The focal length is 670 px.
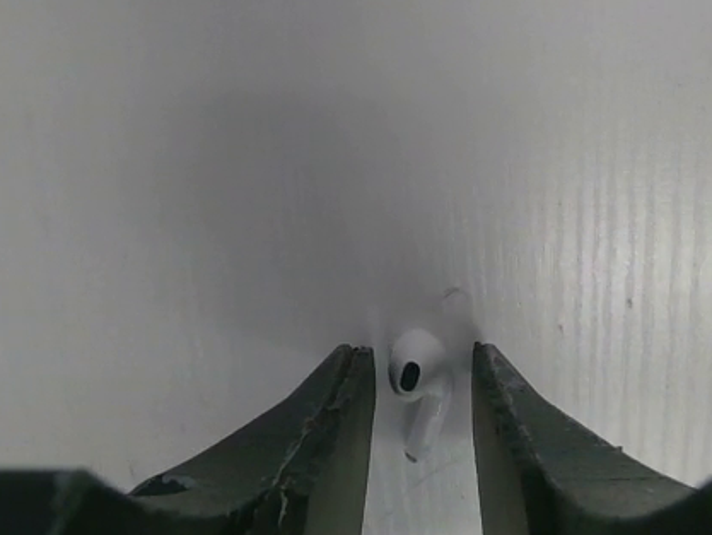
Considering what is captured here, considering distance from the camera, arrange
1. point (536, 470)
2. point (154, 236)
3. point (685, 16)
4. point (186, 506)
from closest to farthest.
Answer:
point (186, 506)
point (536, 470)
point (685, 16)
point (154, 236)

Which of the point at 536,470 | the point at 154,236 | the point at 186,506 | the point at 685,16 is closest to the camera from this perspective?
the point at 186,506

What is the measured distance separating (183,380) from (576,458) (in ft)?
0.338

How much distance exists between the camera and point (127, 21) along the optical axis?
0.143 metres

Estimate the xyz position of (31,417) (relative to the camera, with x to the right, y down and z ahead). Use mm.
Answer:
(-76, 36, 164)

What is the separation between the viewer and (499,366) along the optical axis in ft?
0.393

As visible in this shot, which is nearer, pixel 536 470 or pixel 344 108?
pixel 536 470

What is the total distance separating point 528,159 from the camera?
0.139 meters

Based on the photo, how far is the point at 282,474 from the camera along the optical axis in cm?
7.7

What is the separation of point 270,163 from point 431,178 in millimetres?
34

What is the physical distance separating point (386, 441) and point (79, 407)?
2.86 inches

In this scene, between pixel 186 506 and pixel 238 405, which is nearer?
pixel 186 506

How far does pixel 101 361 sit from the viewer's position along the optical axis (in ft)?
0.523

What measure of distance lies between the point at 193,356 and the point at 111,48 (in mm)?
68

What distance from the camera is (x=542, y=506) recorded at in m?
0.059

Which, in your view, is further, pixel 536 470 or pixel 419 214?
pixel 419 214

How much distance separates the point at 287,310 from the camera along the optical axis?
0.498ft

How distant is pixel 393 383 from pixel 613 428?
0.052 m

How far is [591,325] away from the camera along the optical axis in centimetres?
14.5

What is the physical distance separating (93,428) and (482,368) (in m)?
0.097

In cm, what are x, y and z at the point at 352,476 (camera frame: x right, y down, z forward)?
(0.0, 3.5, 11.1)

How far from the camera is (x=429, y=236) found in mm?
145

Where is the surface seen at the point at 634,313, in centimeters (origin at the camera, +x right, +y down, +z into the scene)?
(6.2, 1.0, 14.3)
